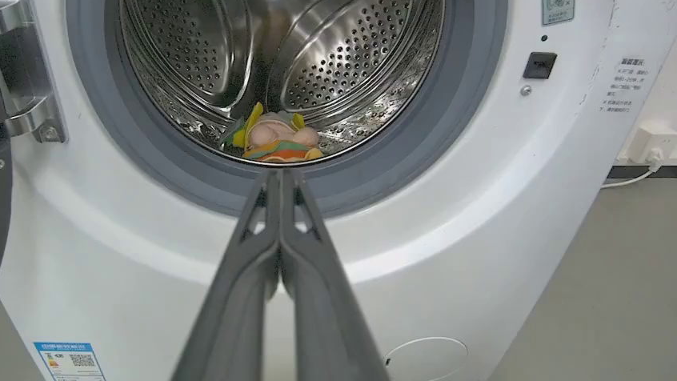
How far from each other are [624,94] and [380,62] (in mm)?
369

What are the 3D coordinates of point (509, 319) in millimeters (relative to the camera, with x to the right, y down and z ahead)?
(204, 156, 512)

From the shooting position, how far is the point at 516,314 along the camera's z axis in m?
0.508

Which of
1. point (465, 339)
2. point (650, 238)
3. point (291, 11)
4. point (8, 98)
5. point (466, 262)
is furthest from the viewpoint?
point (650, 238)

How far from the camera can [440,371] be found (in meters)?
0.569

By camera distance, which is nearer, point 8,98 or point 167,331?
point 8,98

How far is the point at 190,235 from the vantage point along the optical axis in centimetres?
38.9

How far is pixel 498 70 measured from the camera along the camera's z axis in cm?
33.7

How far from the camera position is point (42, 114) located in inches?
10.95

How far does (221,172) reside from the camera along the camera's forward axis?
16.00 inches

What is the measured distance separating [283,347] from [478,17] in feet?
1.338

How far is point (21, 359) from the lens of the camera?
537 millimetres

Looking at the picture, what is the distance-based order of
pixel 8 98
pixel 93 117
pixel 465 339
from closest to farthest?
1. pixel 8 98
2. pixel 93 117
3. pixel 465 339

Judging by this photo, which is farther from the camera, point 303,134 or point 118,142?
point 303,134

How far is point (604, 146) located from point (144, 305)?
47.9 cm

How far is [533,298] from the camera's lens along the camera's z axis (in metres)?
0.494

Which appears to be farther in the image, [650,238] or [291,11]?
[650,238]

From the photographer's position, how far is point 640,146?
107.8cm

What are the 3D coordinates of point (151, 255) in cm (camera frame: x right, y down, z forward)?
(-19.1, 6.7, 38.3)

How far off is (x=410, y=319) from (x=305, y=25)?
46.7cm

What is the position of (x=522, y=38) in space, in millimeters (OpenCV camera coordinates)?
(146, -122, 321)

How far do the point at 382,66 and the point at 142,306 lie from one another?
497 mm

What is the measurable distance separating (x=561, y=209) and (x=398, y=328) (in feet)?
0.736
